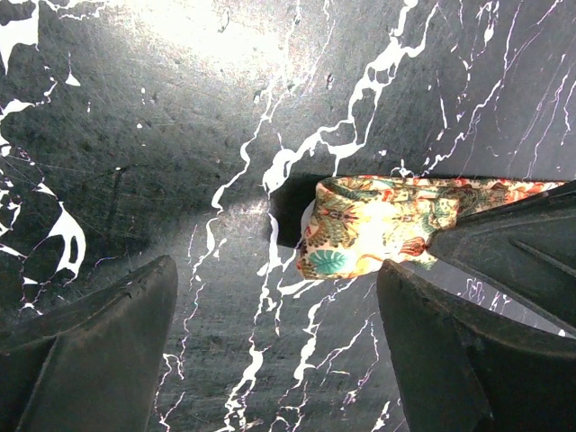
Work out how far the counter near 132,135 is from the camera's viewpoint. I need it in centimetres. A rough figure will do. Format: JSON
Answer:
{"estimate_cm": 14}
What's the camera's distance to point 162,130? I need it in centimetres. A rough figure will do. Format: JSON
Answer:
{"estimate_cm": 14}
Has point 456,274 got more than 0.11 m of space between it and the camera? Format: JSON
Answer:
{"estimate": true}
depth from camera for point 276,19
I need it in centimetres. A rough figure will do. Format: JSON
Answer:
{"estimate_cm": 15}
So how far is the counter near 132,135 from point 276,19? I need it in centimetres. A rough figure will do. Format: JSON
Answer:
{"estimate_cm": 7}
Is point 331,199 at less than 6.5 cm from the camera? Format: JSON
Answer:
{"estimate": false}
